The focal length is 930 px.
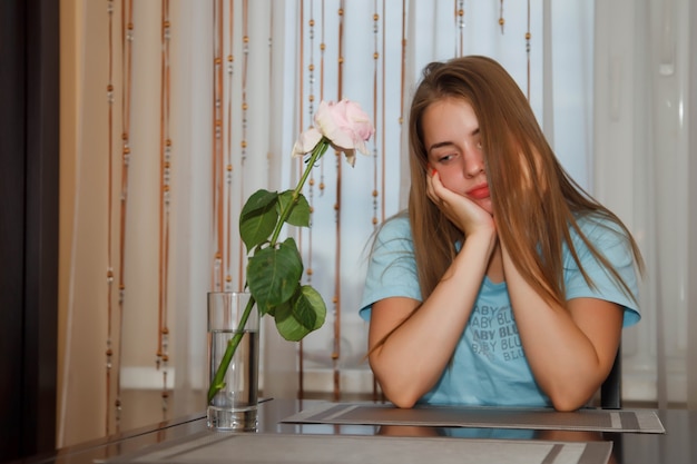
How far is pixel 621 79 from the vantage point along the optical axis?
7.73 feet

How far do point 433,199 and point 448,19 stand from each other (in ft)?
3.07

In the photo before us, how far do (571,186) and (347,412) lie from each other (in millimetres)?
711

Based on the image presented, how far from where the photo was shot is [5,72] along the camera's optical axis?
2.48 m

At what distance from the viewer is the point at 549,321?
1445mm

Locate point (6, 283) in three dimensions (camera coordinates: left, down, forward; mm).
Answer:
(913, 137, 2479)

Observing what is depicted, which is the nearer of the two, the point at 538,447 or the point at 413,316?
the point at 538,447

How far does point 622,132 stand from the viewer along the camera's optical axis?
2.35 m

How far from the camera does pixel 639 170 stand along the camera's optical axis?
2338 millimetres

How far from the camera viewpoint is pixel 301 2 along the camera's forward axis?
2.51 meters

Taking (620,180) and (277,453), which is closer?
(277,453)

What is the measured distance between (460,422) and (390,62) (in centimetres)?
152

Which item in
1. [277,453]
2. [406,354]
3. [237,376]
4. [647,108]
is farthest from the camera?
[647,108]

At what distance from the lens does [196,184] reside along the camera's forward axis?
99.0 inches

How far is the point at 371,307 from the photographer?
1689 mm

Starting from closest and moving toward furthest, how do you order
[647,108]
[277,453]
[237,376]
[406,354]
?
1. [277,453]
2. [237,376]
3. [406,354]
4. [647,108]

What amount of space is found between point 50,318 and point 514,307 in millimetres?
1539

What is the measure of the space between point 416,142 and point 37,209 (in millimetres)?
1253

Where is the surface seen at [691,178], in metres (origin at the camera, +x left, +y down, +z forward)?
(-0.84, -0.13, 2.27)

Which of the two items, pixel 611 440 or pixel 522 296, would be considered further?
pixel 522 296

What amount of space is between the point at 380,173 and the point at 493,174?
0.92 metres

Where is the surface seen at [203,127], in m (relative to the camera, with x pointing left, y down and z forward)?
(0.39, -0.28, 2.52)

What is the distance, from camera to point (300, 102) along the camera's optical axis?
8.16 feet
